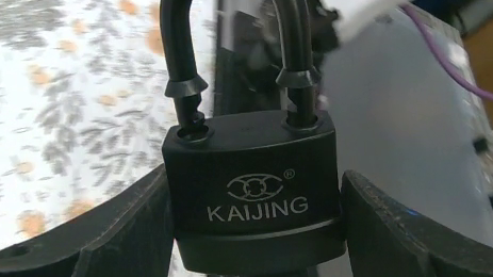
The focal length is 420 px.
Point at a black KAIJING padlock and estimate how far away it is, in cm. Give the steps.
Pixel: (252, 175)
Endpoints: (177, 114), (315, 101)
Size in pixels = sqrt((315 - 177)^2 + (114 - 101)^2) = 139 px
Physical size ≈ 4.1 cm
Distance = focal length * physical size / size in pixels = 420 * 4.1 / 139 = 12.4 cm
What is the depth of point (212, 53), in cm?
51.5
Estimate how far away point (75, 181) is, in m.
0.363
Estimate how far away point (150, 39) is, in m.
0.475
